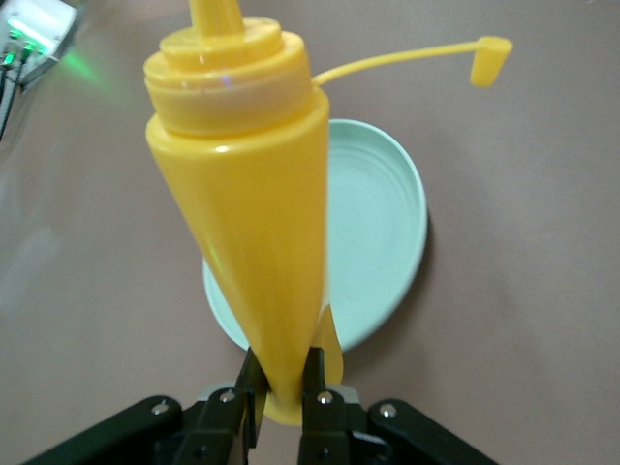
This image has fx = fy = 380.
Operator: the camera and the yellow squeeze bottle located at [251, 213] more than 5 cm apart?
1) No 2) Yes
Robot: 2) Yes
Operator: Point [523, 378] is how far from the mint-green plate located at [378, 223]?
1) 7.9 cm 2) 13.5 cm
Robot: 2) 13.5 cm
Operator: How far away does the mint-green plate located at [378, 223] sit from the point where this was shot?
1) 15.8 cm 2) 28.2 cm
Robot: 2) 28.2 cm
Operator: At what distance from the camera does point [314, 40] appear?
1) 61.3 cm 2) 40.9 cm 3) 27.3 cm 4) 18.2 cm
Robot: 2) 40.9 cm
